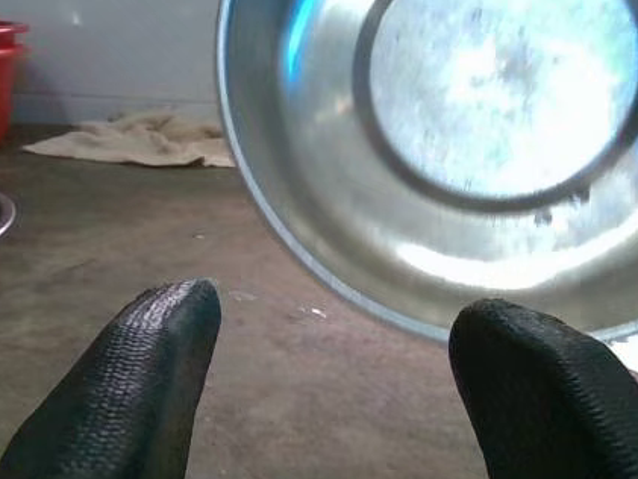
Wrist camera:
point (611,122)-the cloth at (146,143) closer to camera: Point (611,122)
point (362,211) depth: 203 mm
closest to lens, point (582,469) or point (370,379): Point (582,469)
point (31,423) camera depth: 62 mm
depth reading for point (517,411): 80 mm
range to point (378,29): 190 mm
